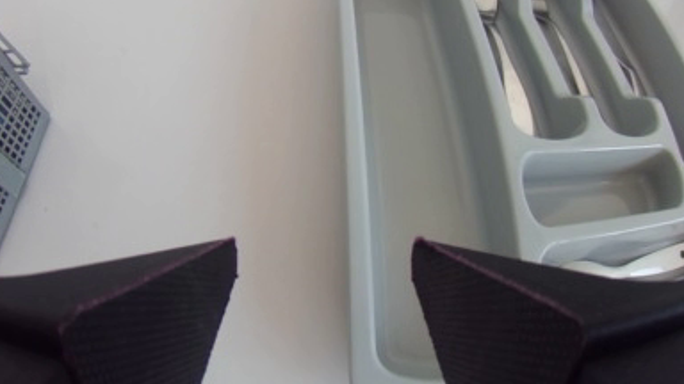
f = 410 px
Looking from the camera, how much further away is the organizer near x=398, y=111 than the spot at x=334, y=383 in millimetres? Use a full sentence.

The depth gap between the spot at x=334, y=383 and the farther organizer near x=398, y=111 is 70 mm.

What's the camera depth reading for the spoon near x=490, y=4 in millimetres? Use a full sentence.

The distance from the camera to the spoon near x=490, y=4 is 298 mm.

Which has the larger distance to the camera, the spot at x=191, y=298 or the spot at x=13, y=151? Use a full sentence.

Seen from the camera, of the spot at x=191, y=298 and the spot at x=13, y=151 the further one is the spot at x=13, y=151.

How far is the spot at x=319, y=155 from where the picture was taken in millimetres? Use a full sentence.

Seen from the camera, the spot at x=319, y=155 lies at a depth of 254 mm.

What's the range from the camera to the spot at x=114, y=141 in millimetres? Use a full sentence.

The camera is separated from the spot at x=114, y=141 by 262 mm.

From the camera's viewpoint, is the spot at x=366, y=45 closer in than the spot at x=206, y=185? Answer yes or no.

No.

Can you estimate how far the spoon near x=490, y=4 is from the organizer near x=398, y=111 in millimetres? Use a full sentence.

From the organizer near x=398, y=111 to the spoon near x=490, y=4 it is 139 mm.

